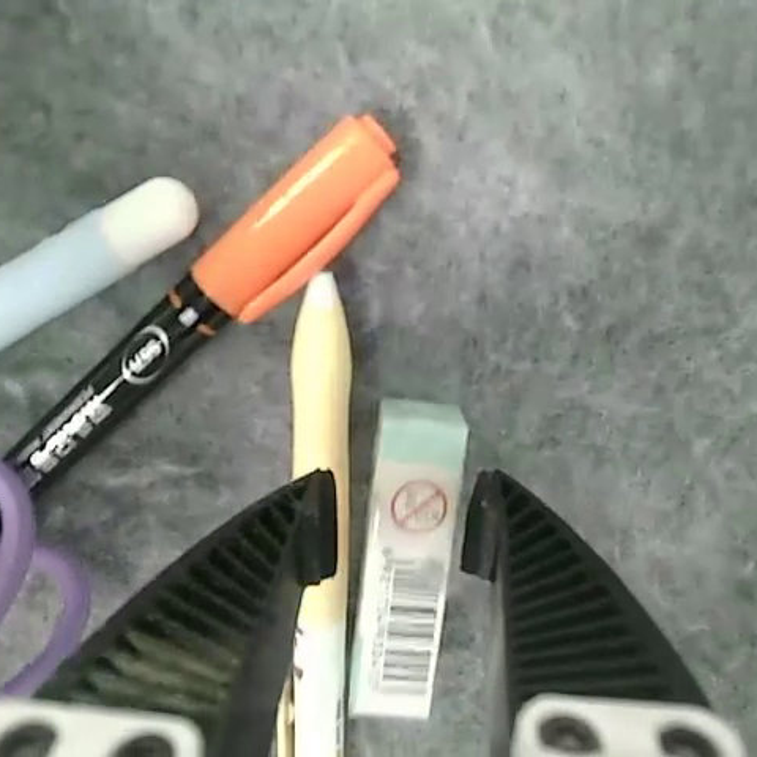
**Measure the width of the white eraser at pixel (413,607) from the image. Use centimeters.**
1.6 centimeters.

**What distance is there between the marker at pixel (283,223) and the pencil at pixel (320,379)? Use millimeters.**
28 millimeters.

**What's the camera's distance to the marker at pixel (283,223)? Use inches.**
4.7 inches.

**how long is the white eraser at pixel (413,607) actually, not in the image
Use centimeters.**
6.0 centimeters.

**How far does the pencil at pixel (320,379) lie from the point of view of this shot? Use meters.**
0.127 meters.

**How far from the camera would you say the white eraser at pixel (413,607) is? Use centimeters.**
13.0 centimeters.

